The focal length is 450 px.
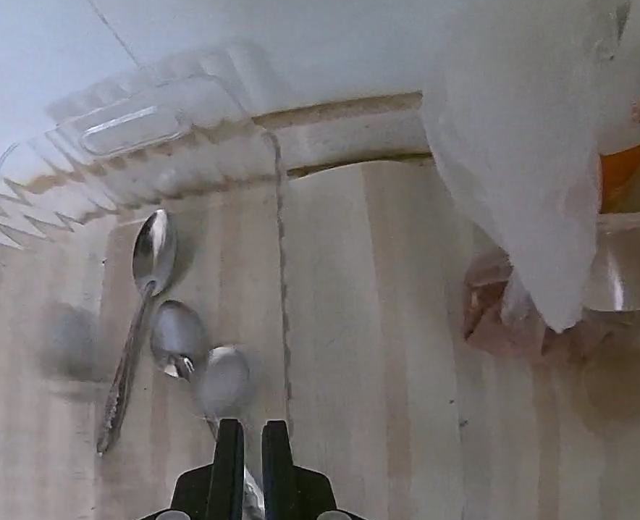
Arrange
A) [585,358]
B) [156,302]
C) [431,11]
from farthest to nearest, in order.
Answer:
[156,302] > [585,358] > [431,11]

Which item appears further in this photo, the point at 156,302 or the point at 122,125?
the point at 156,302

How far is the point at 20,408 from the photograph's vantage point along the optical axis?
0.840ft

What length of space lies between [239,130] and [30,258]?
7.82 inches

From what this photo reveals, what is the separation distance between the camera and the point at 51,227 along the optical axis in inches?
11.78

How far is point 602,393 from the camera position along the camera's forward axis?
206 millimetres

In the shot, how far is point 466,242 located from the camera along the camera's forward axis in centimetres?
24.7

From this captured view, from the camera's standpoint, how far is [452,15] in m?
0.18

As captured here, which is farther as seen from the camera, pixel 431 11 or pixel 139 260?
pixel 139 260

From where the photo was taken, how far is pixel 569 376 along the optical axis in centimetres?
21.3

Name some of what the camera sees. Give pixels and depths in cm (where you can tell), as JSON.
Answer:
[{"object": "white plastic bag", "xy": [508, 118], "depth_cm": 13.8}, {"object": "clear plastic tray", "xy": [124, 132]}]

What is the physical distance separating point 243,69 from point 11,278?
0.25m

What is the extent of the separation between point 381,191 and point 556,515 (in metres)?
0.21

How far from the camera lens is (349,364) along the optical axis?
23.6 cm

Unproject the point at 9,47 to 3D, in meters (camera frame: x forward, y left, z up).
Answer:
(0.153, 0.136, 0.105)

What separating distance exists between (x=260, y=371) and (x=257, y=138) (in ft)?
0.44

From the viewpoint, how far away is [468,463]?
0.682ft

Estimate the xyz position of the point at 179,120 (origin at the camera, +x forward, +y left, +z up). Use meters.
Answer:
(0.232, 0.075, 0.079)
